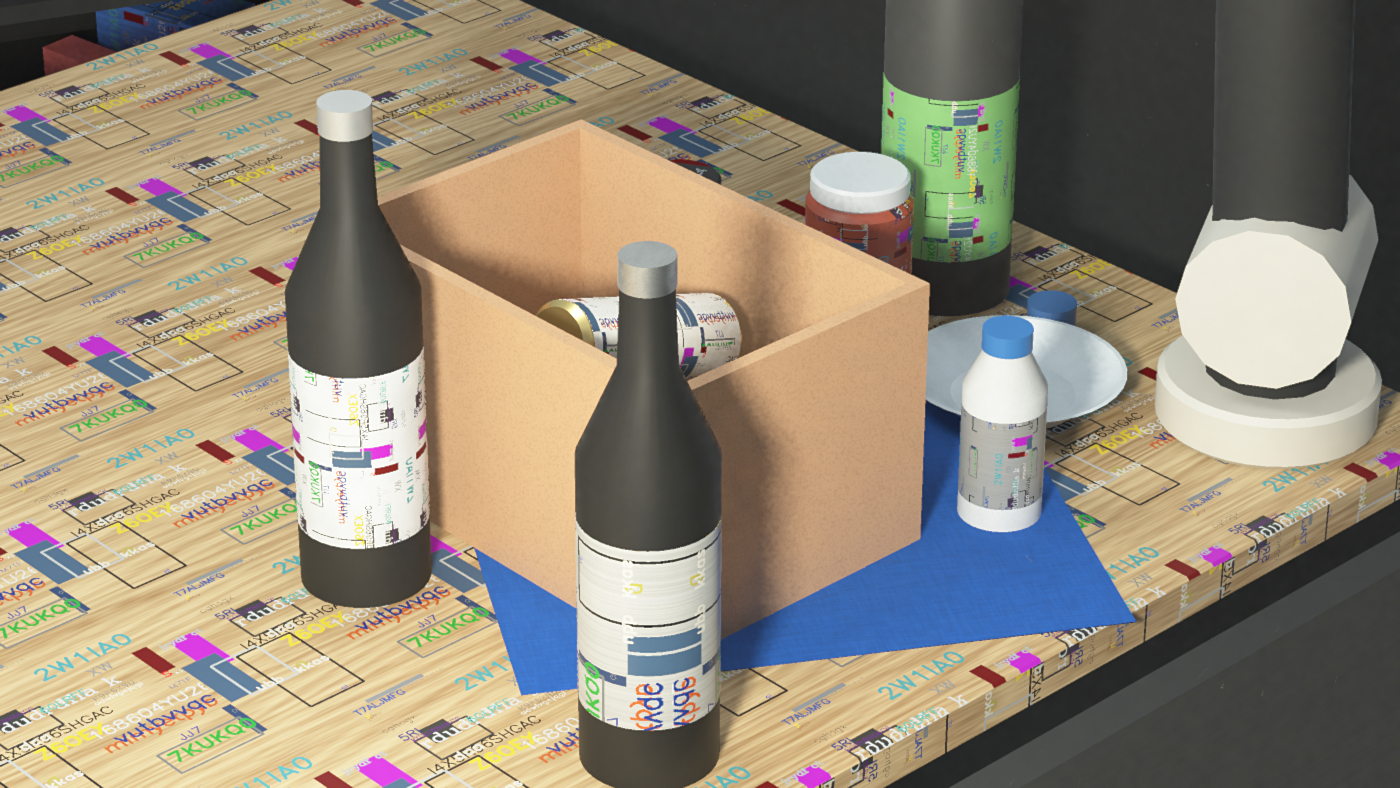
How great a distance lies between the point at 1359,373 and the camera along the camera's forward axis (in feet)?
7.605

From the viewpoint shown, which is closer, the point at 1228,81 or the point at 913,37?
the point at 1228,81

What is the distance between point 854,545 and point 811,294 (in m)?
0.151

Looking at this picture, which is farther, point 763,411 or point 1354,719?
point 763,411

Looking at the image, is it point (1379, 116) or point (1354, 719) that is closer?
point (1354, 719)

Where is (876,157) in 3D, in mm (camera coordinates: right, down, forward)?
(112, -150, 2379)

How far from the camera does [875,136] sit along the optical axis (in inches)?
112.22

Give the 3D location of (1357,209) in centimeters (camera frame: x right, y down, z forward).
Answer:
(40.3, -11.3, 229.2)

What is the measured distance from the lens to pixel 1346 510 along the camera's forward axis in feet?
7.444

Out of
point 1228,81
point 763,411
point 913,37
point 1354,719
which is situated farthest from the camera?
point 913,37

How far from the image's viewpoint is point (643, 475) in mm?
1893

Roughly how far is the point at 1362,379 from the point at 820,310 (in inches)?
14.21

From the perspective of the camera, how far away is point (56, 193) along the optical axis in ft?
8.573

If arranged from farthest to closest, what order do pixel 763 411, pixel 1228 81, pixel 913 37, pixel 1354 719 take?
pixel 913 37, pixel 1228 81, pixel 763 411, pixel 1354 719

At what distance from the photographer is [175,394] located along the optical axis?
236.2cm

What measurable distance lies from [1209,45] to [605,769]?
0.827m

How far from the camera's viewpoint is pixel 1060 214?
2728mm

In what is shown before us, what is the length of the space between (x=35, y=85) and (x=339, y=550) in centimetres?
77.5

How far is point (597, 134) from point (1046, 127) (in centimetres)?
51.6

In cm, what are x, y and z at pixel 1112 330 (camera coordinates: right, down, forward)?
(26.9, -4.1, 244.1)

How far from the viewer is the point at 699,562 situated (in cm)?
192.7

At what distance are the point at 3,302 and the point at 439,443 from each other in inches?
16.72

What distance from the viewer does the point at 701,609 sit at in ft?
6.372
